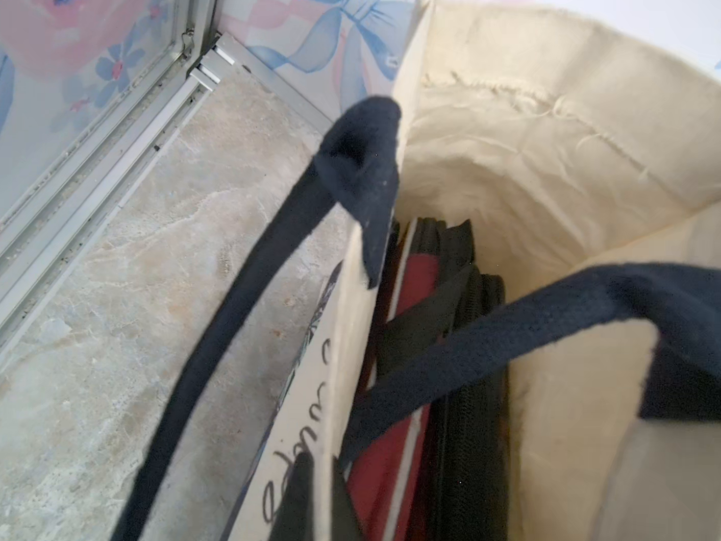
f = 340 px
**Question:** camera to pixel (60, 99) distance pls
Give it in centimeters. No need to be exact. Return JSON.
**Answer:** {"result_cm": 22}

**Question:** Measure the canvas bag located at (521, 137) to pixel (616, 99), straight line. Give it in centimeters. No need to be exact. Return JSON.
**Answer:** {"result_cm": 3}

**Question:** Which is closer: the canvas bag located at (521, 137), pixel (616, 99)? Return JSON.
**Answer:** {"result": "pixel (616, 99)"}

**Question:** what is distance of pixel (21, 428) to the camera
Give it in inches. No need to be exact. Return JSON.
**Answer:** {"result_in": 7}

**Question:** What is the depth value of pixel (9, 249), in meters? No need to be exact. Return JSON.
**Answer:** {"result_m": 0.23}

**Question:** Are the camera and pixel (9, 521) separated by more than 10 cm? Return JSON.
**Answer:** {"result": true}

